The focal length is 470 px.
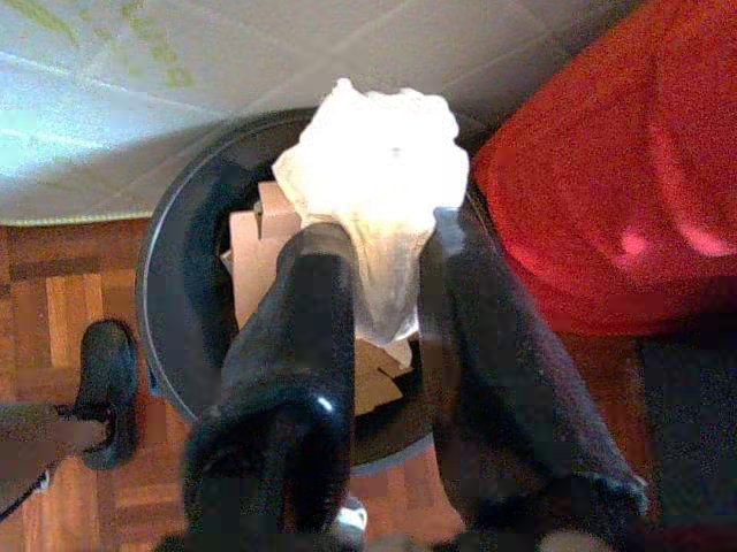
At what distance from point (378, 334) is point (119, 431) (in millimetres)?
636

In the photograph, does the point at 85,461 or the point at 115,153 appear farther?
the point at 85,461

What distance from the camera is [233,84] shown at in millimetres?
310

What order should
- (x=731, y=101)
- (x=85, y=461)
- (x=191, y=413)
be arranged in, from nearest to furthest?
(x=731, y=101), (x=191, y=413), (x=85, y=461)

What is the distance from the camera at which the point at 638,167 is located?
235mm

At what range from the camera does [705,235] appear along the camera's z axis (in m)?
0.232

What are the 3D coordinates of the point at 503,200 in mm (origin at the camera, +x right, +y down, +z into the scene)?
(105, -55, 361)

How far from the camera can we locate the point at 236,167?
399mm

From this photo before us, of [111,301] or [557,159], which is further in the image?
[111,301]

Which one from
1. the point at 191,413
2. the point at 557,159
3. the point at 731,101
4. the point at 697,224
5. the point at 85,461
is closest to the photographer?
the point at 731,101

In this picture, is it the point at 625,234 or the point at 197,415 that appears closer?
the point at 625,234

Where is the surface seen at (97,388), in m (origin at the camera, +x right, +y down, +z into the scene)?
(-0.345, 0.149, 0.591)

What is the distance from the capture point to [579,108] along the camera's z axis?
0.859 ft

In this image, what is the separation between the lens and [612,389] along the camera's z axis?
670 millimetres

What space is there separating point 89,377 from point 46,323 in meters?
0.116

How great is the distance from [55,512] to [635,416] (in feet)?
2.668

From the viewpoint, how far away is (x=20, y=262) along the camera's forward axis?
2.108 feet

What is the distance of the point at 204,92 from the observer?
1.032ft

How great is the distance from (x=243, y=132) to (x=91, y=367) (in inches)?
16.51

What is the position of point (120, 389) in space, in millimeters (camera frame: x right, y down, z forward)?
(-323, 153, 603)

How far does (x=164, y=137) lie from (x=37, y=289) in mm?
417

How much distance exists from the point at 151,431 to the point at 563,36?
0.644m

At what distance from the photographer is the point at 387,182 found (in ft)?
0.294
